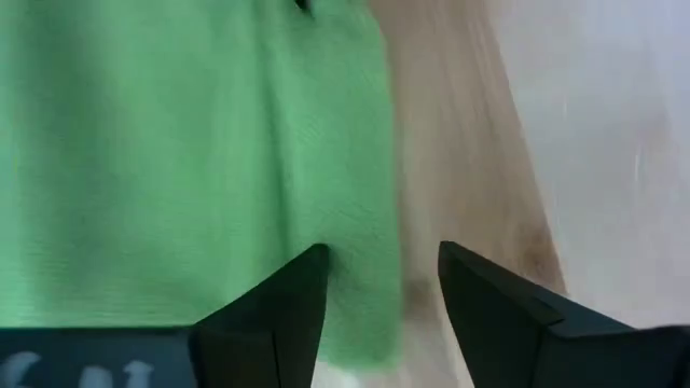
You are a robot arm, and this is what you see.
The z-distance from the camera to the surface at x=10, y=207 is 12 cm.
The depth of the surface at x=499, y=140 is 12 cm.
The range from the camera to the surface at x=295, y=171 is 12 cm.
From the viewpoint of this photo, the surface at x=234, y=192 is 13 cm away.
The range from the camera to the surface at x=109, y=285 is 13 cm.
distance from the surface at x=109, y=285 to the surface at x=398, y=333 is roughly 11 cm
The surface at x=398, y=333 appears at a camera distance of 13 cm.
